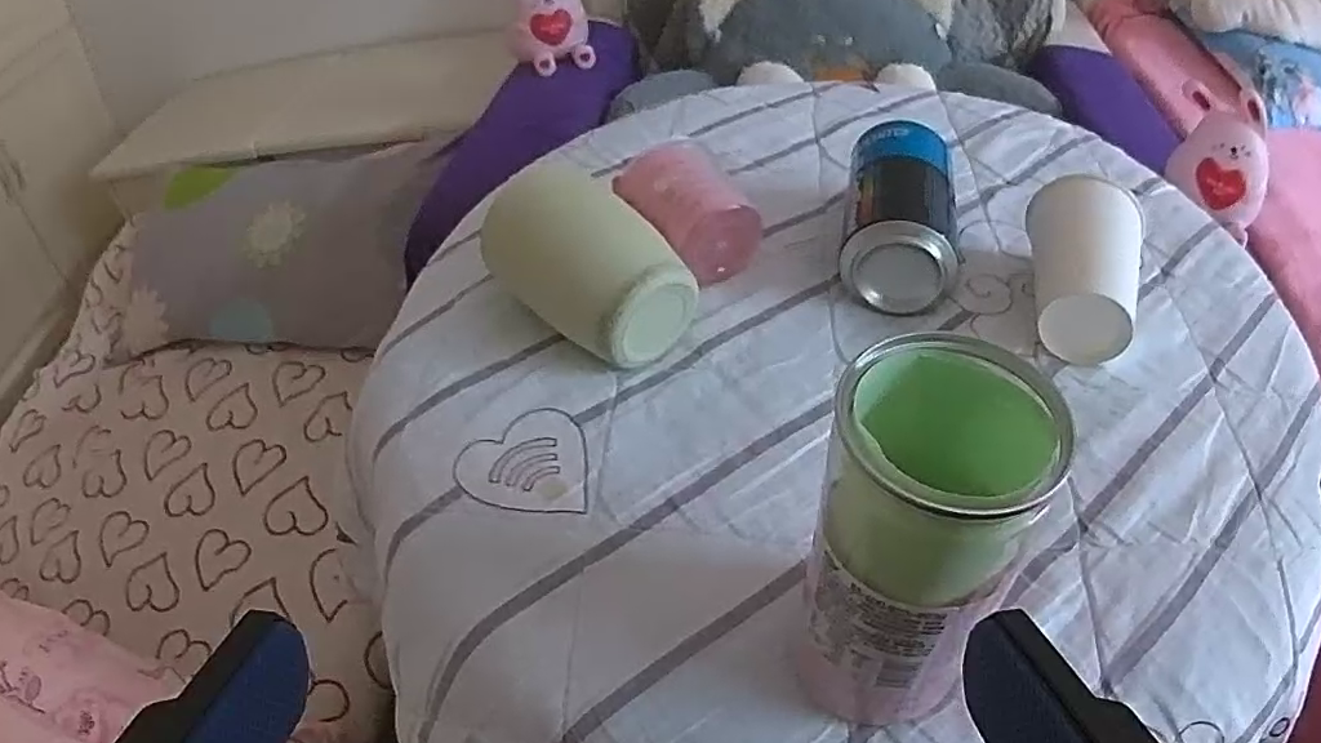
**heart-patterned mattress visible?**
Yes

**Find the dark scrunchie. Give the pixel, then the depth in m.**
Can't see any dark scrunchie

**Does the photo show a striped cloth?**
Yes

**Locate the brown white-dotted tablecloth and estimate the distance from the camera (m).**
Brown white-dotted tablecloth not found

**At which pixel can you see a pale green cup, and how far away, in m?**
[585, 270], 0.38 meters

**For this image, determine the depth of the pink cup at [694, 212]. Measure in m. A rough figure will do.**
0.42

